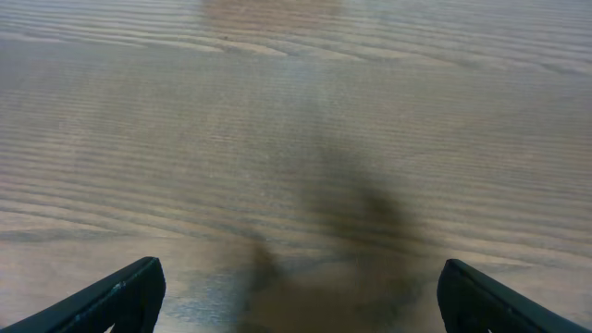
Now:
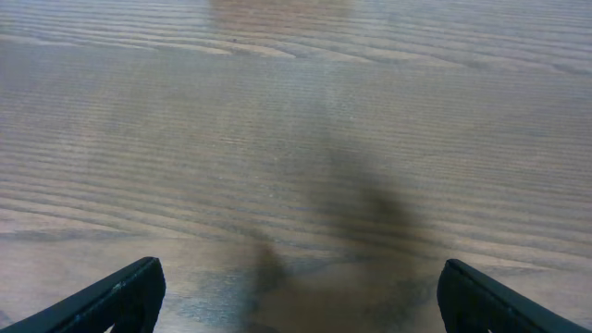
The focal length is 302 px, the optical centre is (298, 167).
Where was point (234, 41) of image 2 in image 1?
[225, 38]
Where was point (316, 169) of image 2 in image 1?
[308, 168]
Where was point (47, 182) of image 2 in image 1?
[33, 181]
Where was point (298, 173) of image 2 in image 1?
[289, 171]
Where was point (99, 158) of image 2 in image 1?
[87, 157]
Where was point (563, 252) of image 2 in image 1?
[551, 249]
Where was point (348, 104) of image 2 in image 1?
[340, 102]
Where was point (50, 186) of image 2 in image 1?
[36, 185]
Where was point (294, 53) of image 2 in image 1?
[286, 51]
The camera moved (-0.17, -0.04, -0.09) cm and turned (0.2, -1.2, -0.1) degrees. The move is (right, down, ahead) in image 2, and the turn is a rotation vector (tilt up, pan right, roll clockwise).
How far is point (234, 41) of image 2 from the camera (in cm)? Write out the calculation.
In image 1: (225, 38)
Lens distortion: small
Without the rotation = (225, 38) rotated by (-0.2, 1.2, 0.1) degrees = (232, 40)
Disparity in x = 232 - 234 = -2 px, too small to triangulate
Depth: about 29.5 cm
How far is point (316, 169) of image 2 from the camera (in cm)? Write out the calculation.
In image 1: (308, 168)
Lens distortion: small
Without the rotation = (308, 168) rotated by (-0.2, 1.2, 0.1) degrees = (314, 169)
Disparity in x = 314 - 316 = -2 px, too small to triangulate
Depth: about 21.8 cm
